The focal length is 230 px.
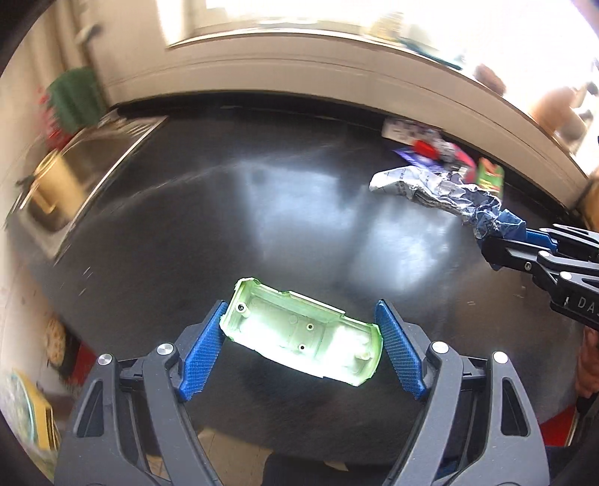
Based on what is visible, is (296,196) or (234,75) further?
(234,75)

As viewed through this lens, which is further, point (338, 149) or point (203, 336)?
point (338, 149)

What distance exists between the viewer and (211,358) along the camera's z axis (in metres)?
0.085

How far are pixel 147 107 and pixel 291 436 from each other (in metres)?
0.738

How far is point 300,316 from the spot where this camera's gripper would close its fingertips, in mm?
24

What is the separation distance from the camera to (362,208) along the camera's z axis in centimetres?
28.3

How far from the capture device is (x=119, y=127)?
1.313 feet

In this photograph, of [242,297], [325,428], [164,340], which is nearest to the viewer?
[242,297]

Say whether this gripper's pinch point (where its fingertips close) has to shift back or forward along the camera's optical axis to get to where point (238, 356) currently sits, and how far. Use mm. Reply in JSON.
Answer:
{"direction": "forward", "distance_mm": 59}

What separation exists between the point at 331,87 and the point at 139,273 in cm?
43.3

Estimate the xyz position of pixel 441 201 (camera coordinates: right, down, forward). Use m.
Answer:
(0.103, -0.030, 0.143)

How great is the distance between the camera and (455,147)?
1.106 feet

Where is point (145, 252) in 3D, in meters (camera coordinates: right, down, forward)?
(-0.192, 0.011, 0.239)

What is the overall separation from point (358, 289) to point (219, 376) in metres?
0.163

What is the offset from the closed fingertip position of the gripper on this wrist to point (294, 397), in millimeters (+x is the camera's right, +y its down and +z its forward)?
(-5, 103, 42)

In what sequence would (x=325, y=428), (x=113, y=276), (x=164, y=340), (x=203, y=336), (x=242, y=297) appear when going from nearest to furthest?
(x=203, y=336) < (x=242, y=297) < (x=325, y=428) < (x=164, y=340) < (x=113, y=276)

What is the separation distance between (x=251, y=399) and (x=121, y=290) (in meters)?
0.195

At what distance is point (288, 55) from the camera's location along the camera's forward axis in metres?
0.316

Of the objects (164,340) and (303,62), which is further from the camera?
(303,62)

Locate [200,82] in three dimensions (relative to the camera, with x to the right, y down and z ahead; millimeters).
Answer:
(-222, -361, 388)

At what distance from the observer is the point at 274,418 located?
0.160 metres

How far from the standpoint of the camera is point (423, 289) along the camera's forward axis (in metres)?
0.229

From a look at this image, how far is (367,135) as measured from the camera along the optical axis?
14.82 inches

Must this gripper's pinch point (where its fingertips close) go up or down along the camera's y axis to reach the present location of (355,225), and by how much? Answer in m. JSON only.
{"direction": "up", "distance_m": 0.056}

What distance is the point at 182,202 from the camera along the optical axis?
0.280 meters

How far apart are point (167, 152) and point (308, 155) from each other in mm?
251

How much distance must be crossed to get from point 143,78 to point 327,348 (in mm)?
691
